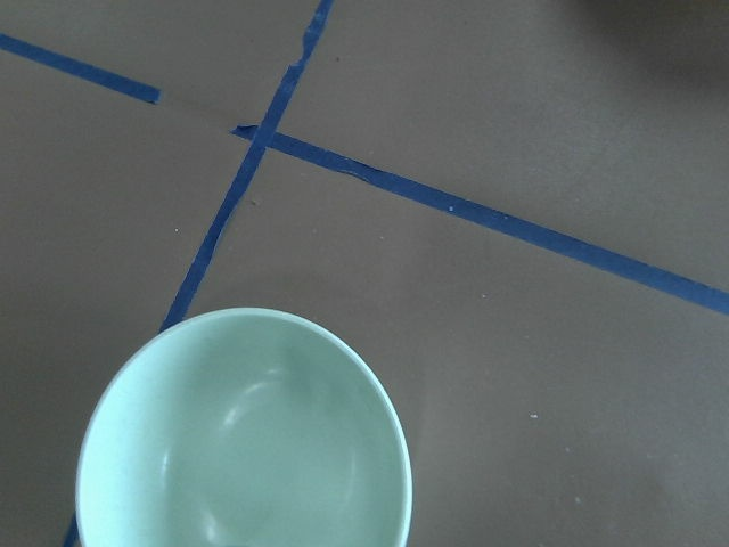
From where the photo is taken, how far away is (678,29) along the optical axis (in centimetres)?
27.3

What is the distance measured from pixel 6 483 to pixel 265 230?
191mm

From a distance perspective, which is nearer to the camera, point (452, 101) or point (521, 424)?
point (521, 424)

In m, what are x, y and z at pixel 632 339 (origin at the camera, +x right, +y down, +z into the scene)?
(0.125, 0.031, 0.246)

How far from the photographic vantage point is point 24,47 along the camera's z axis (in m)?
0.333

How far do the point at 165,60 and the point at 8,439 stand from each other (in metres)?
0.230

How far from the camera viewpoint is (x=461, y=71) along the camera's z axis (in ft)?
0.936

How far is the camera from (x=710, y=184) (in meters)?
0.255

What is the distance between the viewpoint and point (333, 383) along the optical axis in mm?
254

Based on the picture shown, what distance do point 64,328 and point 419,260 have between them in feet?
0.648

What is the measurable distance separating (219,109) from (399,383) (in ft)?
0.604

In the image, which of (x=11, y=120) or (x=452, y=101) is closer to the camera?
(x=452, y=101)

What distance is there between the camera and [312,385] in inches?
10.16

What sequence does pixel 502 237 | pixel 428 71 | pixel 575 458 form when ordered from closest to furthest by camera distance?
pixel 575 458 → pixel 502 237 → pixel 428 71

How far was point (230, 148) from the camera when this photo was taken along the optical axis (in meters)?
0.296

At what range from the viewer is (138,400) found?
23.5 centimetres

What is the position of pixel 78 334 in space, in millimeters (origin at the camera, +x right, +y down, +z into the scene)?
(-157, 34, 287)

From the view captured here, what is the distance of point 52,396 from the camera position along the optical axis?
0.924 feet

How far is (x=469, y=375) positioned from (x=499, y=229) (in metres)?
0.074

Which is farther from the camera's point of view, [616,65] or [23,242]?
[23,242]

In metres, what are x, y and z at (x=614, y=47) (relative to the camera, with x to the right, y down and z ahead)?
(0.130, -0.118, 0.276)

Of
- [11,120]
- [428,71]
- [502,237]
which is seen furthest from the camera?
[11,120]

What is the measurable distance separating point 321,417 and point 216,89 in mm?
195
